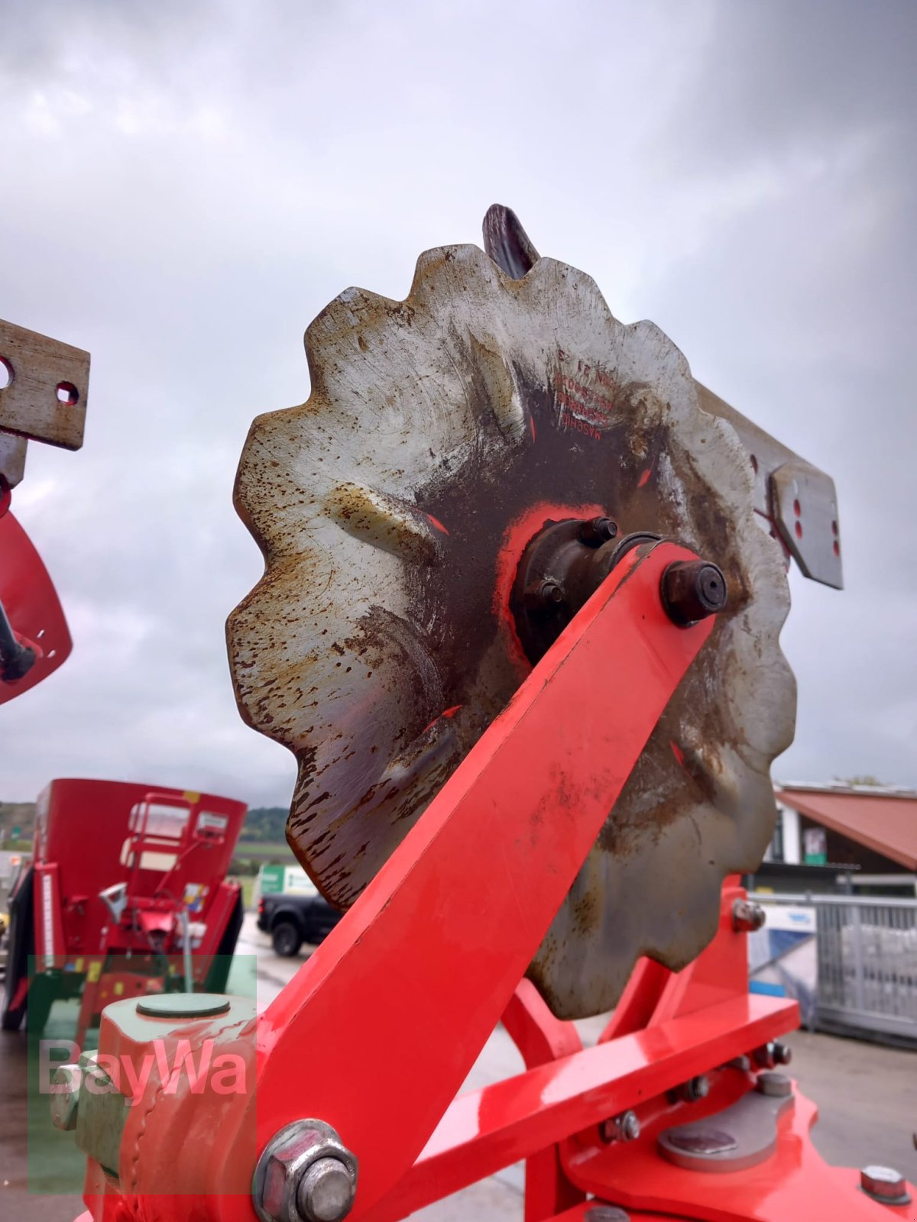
Looking at the rusty metal disc and the grey painted component located at (727, 1136), what sits nearer the lens is the rusty metal disc.
In this image, the depth of pixel (299, 692) is roughly 603 millimeters.
The estimated distance from the rusty metal disc located at (442, 576) to the grey painted component located at (727, 1136) is 502 millimeters.
Looking at pixel (526, 331) and pixel (773, 501), the one further back is pixel (773, 501).
The picture puts pixel (717, 796) at a depth of 786 millimeters.
